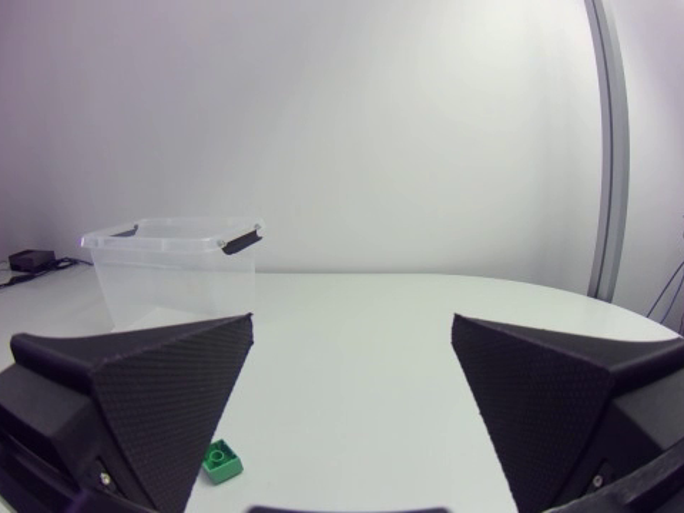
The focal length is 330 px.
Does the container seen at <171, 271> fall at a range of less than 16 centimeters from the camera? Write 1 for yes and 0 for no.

0

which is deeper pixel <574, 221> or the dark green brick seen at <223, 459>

The farther one is pixel <574, 221>.

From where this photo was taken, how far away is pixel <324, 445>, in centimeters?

I'd estimate 27.8 centimeters.

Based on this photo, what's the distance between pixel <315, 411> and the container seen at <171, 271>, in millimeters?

I'd say 259 millimeters.

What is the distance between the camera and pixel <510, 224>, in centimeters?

Around 76.6 centimeters.

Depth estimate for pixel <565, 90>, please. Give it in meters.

Estimated at 0.652 meters.

